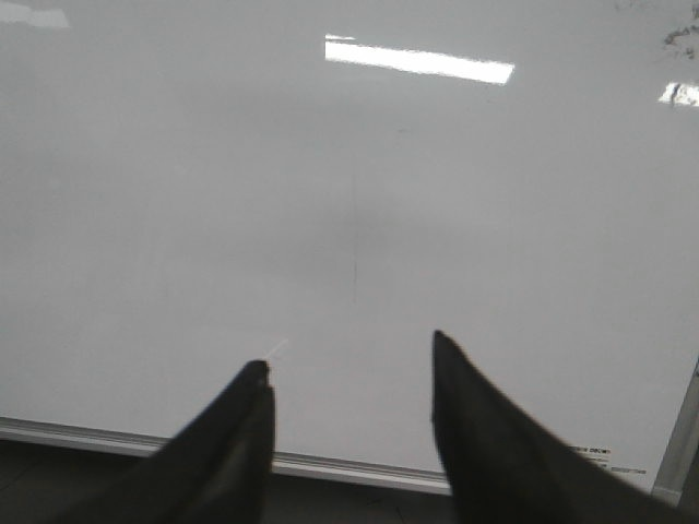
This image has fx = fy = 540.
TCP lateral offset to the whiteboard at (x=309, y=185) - 1 inch to the left
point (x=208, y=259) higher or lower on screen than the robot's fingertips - higher
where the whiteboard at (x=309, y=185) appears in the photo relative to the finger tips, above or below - above
